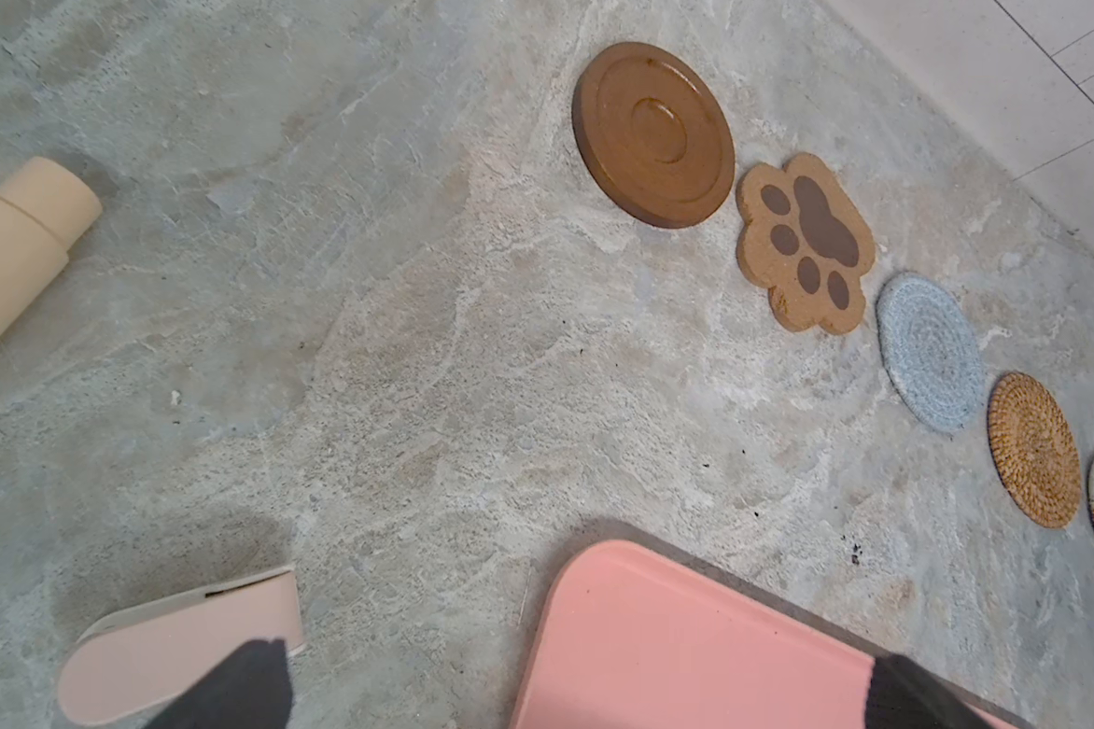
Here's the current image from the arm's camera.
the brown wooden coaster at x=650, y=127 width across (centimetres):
10.9
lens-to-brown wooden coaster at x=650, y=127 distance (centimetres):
37.2
